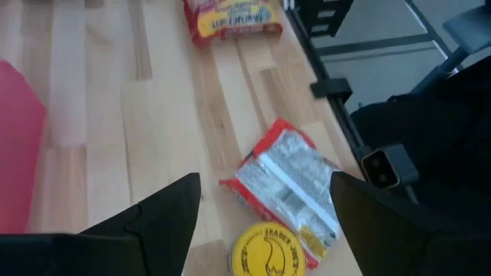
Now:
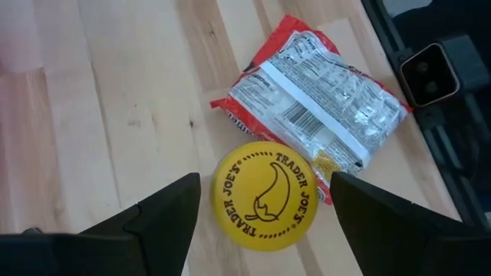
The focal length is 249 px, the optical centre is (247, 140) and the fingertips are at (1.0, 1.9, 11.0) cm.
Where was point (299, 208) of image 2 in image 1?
[293, 270]
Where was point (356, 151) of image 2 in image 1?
[330, 225]
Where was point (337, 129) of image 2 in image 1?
[316, 208]
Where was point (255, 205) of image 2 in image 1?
[267, 269]
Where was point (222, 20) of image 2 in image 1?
[230, 117]
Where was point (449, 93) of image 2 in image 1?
[394, 184]
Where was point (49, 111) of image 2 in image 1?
[85, 180]
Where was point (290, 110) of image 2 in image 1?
[281, 192]
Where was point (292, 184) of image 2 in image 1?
[286, 251]
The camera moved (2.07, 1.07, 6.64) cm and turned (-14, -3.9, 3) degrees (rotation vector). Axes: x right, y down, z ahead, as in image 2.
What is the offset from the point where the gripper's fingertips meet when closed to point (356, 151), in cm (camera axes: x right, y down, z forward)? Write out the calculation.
Same point in image 1: (330, 225)
Lens distortion: small
Without the rotation = (330, 225) rotated by (14, 3.9, -3) degrees = (347, 158)
Disparity in x = 347 − 356 = -9 px, too small to triangulate
Depth by eye ≈ 18.8 cm
Right of the camera = (x − centre x) × depth ÷ focal length = (356 − 247) × 18.8 ÷ 249 = 8.2 cm
Down from the camera = (y − centre y) × depth ÷ focal length = (151 − 140) × 18.8 ÷ 249 = 0.8 cm
Offset = (right, down, depth) − fingertips = (8.2, 0.8, 18.8) − (1.0, 1.9, 11.0) = (7.2, -1.1, 7.8) cm
If I closed now, would that point be between the fingertips? no
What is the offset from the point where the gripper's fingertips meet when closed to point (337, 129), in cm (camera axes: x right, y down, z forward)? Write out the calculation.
Same point in image 1: (316, 208)
Lens distortion: small
Without the rotation = (316, 208) rotated by (14, 3.9, -3) degrees = (334, 142)
Disparity in y = 142 − 129 = 13 px
Pixels from centre = 142 − 140 = 2 px
Depth = (focal length × move down − pixels from centre × move ahead) ÷ disparity = (249 × 1.07 − 2 × 6.64) ÷ 13 = (266.43 − 13.28) ÷ 13 = 253.15 ÷ 13 = 19.5 cm
Right of the camera = (x − centre x) × depth ÷ focal length = (337 − 247) × 19.5 ÷ 249 = 7.0 cm
Down from the camera = (y − centre y) × depth ÷ focal length = (129 − 140) × 19.5 ÷ 249 = -0.9 cm
Offset = (right, down, depth) − fingertips = (7.0, -0.9, 19.5) − (1.0, 1.9, 11.0) = (6.0, -2.8, 8.5) cm
If I closed now, would that point be between the fingertips? no
